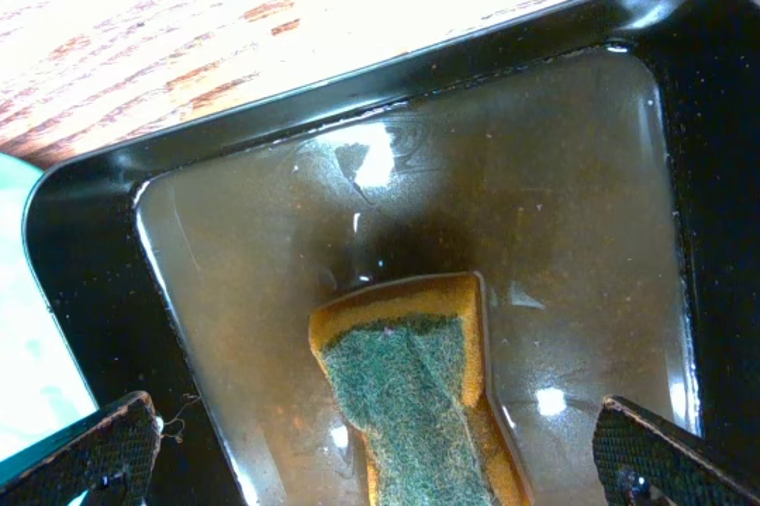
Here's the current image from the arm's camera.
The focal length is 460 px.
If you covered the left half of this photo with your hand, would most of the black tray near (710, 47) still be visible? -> yes
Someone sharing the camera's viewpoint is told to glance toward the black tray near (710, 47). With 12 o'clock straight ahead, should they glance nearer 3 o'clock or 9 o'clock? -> 3 o'clock
